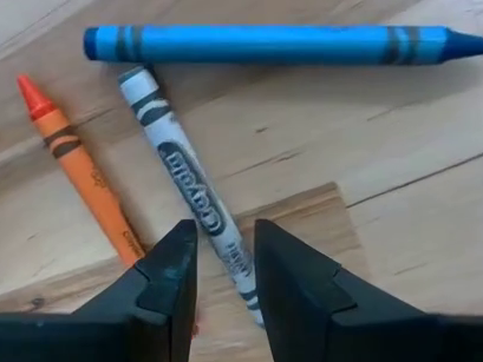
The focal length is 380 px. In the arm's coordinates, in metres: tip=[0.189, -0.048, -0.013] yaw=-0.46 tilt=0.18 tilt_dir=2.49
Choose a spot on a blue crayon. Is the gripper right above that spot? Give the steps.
Blue crayon: pixel (285, 44)
Where the gripper would land: (229, 239)
Error right in the picture ≈ 0.013 m
Error up in the picture ≈ 0.053 m
Picture right, in the arm's axes = (cos(yaw), sin(yaw)) = (cos(-0.46), sin(-0.46)) = (0.896, -0.444)
Picture up, in the arm's axes = (-sin(yaw), cos(yaw)) = (0.444, 0.896)
Move = error right × picture right + error up × picture up = 0.013 × (0.896, -0.444) + 0.053 × (0.444, 0.896) = (0.035, 0.042) m
New position = tip + move = (0.189, -0.048) + (0.035, 0.042) = (0.224, -0.006) m
Length of the move = √(0.035² + 0.042²) = 0.055 m
Lined up (within 0.02 m)? 0.055 ≥ 0.02, so no
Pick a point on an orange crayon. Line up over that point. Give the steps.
Orange crayon: pixel (78, 169)
Where the gripper would land: (229, 239)
Error right in the picture ≈ -0.042 m
Error up in the picture ≈ 0.020 m
Picture right, in the arm's axes = (cos(yaw), sin(yaw)) = (cos(-0.46), sin(-0.46)) = (0.896, -0.444)
Picture up, in the arm's axes = (-sin(yaw), cos(yaw)) = (0.444, 0.896)
Move = error right × picture right + error up × picture up = -0.042 × (0.896, -0.444) + 0.020 × (0.444, 0.896) = (-0.029, 0.037) m
New position = tip + move = (0.189, -0.048) + (-0.029, 0.037) = (0.160, -0.011) m
Length of the move = √((-0.029)² + 0.037²) = 0.047 m
Lined up already (within 0.02 m)? 0.047 ≥ 0.02, so no
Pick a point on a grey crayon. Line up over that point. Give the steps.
Grey crayon: pixel (189, 184)
Where the gripper would land: (229, 239)
Error right in the picture ≈ -0.010 m
Error up in the picture ≈ 0.017 m
Picture right, in the arm's axes = (cos(yaw), sin(yaw)) = (cos(-0.46), sin(-0.46)) = (0.896, -0.444)
Picture up, in the arm's axes = (-sin(yaw), cos(yaw)) = (0.444, 0.896)
Move = error right × picture right + error up × picture up = -0.010 × (0.896, -0.444) + 0.017 × (0.444, 0.896) = (-0.001, 0.020) m
New position = tip + move = (0.189, -0.048) + (-0.001, 0.020) = (0.188, -0.028) m
Length of the move = √((-0.001)² + 0.020²) = 0.02002 m
Lined up already (within 0.02 m)? 0.02002 ≥ 0.02, so no
